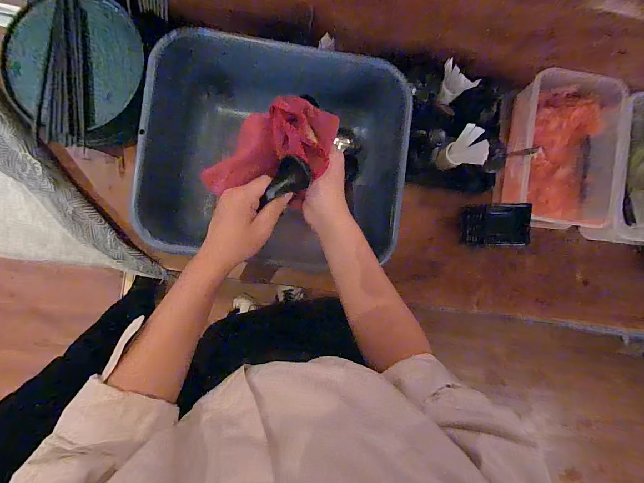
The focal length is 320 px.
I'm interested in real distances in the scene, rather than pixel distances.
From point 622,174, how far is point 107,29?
871 mm

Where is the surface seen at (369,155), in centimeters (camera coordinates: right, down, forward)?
(8.2, -14.8, 56.0)

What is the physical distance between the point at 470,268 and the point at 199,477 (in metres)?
0.56

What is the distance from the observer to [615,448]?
512 millimetres

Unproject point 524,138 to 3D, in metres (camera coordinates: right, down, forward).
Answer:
(0.352, -0.179, 0.564)

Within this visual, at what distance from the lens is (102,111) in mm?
491

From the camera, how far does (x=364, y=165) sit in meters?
0.57

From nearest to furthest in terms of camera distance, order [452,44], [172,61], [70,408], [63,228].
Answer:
[70,408]
[172,61]
[452,44]
[63,228]

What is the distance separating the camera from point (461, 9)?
46.9 cm

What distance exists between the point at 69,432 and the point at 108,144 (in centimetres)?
40.8

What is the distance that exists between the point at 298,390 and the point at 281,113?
284 mm

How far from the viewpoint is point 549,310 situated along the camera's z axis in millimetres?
677

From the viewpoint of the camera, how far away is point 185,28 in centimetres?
44.0

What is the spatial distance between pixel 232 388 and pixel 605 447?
2.021 feet

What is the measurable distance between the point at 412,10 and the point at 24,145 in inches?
25.27

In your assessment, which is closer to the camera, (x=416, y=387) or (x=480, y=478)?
(x=480, y=478)

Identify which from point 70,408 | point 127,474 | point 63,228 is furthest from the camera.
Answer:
point 63,228

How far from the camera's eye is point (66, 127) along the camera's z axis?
48.6cm

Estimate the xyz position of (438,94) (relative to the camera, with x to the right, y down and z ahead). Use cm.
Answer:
(19.8, -25.1, 55.3)

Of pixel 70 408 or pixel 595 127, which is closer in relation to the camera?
pixel 70 408

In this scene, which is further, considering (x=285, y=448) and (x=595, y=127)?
(x=595, y=127)

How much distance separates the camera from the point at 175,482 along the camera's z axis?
0.23 metres

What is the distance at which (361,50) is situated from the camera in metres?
0.52
